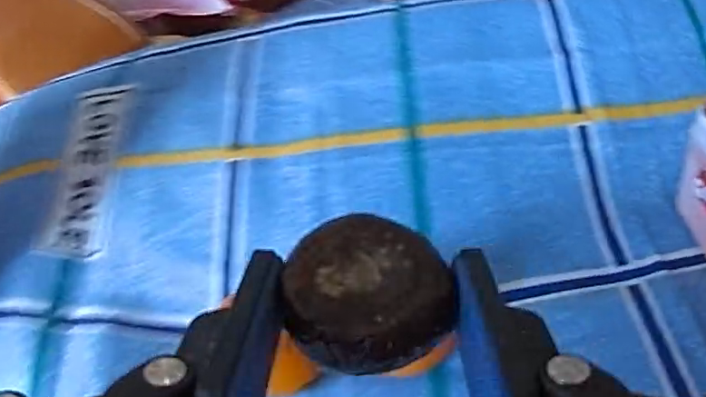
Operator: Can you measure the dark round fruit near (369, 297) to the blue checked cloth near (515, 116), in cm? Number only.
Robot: 16.3
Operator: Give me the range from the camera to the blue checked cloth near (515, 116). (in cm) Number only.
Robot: 25.1
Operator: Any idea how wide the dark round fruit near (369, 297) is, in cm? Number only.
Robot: 3.6
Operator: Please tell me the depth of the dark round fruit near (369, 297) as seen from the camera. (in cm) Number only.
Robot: 10.9
